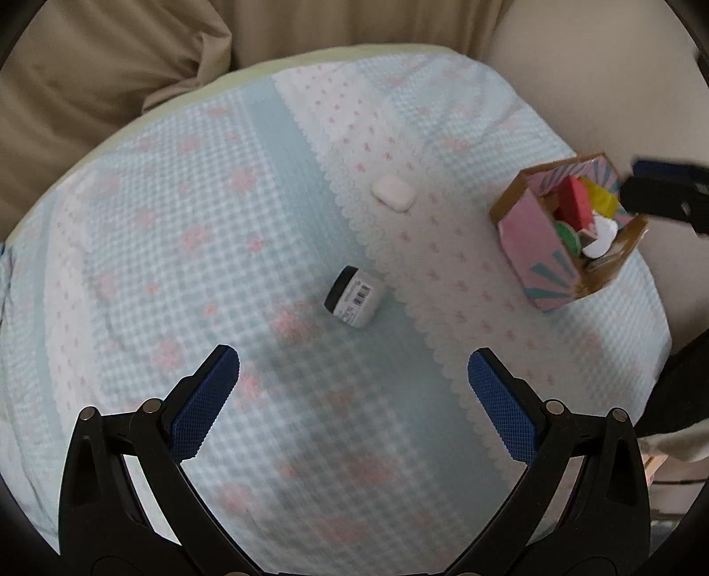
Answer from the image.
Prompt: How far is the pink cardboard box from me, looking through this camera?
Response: around 29.3 centimetres

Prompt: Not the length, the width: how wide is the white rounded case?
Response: around 6.1 centimetres

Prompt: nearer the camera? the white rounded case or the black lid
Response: the black lid

